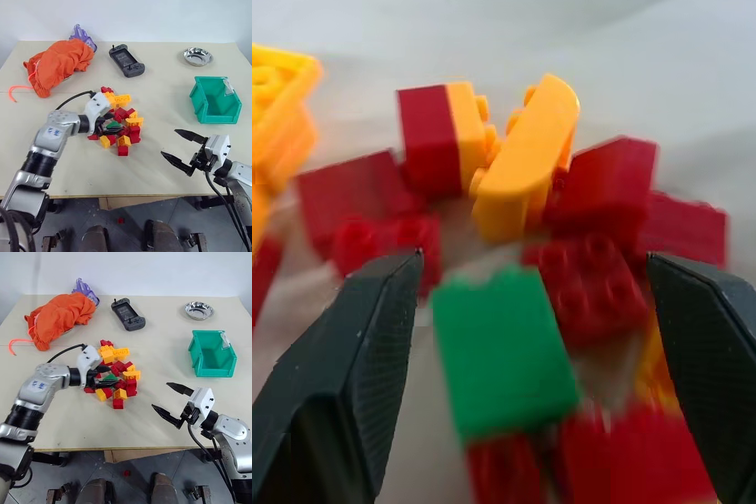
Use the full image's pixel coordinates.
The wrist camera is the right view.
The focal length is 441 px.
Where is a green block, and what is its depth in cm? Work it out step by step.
Pixel: (502, 353)
Opposite edges: (487, 280), (521, 430)
Apparent size = √((521 − 487)² + (430 − 280)²) = 154 px
Actual size ≈ 4.1 cm
Distance = focal length × actual size / apparent size = 441 × 4.1 / 154 = 11.7 cm
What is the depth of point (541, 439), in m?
0.11
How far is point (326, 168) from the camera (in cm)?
15.9
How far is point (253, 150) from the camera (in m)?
0.14
